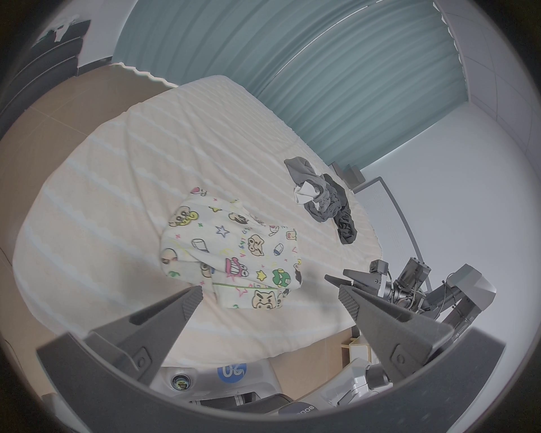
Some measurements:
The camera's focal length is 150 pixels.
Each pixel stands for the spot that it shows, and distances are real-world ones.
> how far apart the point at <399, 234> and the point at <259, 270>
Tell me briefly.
approx 1665 millimetres
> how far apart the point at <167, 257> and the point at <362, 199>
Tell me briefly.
approx 2061 millimetres
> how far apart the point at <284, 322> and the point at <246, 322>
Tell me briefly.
approx 109 millimetres
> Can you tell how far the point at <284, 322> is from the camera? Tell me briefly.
306 millimetres from the camera.
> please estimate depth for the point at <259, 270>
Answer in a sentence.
Its depth is about 264 millimetres.
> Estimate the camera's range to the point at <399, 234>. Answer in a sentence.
I'd estimate 1209 millimetres.
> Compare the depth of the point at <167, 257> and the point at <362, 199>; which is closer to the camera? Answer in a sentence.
The point at <167, 257> is closer.
